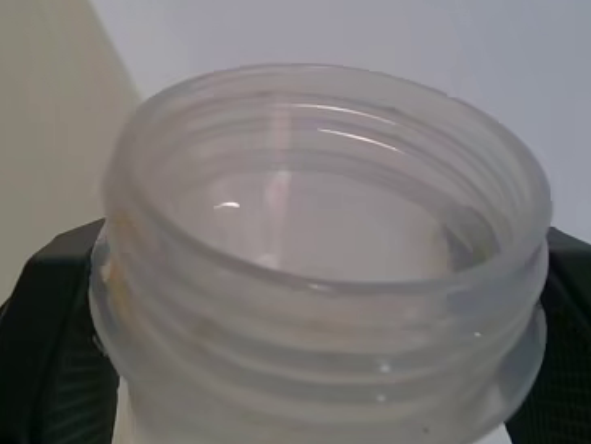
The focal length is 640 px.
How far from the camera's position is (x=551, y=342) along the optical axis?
0.077 metres

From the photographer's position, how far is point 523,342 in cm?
7.9

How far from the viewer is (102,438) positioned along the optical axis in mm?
75

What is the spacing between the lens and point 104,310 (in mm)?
73

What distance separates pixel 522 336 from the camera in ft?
0.257

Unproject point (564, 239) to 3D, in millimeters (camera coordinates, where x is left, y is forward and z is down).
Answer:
(-33, 81, 2)

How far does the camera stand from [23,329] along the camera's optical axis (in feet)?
0.212

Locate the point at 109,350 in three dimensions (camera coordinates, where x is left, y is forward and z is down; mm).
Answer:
(22, 73, 15)

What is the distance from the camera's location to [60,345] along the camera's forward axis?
6.3 centimetres

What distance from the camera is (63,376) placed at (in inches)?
2.48

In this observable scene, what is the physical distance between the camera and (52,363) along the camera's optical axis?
0.062 m
